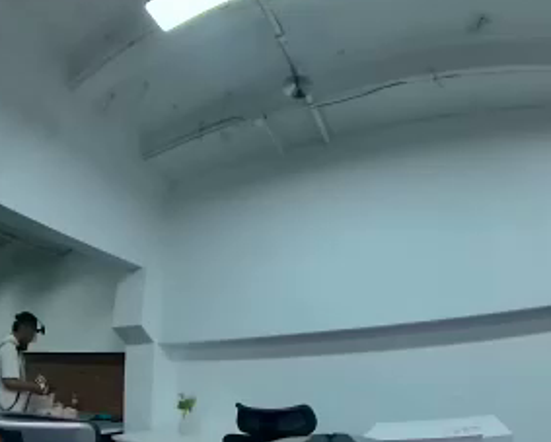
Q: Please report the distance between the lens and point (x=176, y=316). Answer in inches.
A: About 96.6 inches.
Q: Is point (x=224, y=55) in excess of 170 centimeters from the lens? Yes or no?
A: Yes.
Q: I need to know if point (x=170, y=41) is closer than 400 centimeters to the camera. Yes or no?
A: Yes.
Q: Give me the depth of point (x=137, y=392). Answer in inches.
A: About 88.7 inches.
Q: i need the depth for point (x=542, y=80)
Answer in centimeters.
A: About 165.3 centimeters.
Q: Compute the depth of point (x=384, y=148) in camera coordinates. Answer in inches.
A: About 88.3 inches.
